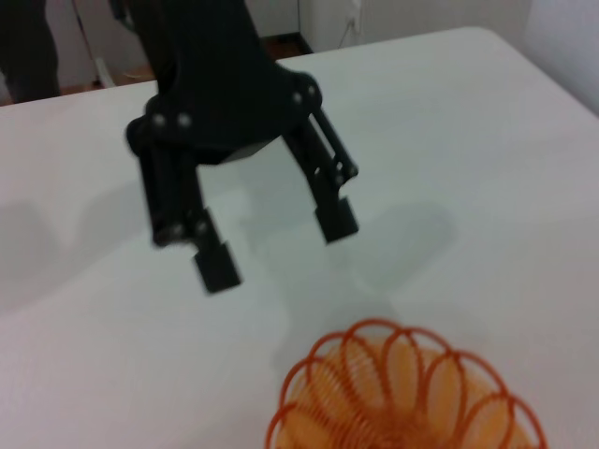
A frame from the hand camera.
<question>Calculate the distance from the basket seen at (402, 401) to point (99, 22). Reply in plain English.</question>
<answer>1855 mm</answer>
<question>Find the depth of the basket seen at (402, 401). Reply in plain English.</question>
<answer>About 323 mm from the camera.</answer>
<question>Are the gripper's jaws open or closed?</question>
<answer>The gripper's jaws are open.</answer>
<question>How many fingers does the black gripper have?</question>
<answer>The black gripper has two fingers.</answer>
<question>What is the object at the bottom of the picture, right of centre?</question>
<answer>It looks like an orange basket with a looped rim.</answer>
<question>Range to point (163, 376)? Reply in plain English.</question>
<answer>Somewhere near 377 mm.</answer>
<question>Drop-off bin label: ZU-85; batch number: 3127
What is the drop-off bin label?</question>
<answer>ZU-85</answer>
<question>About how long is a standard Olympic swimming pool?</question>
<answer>50 metres</answer>
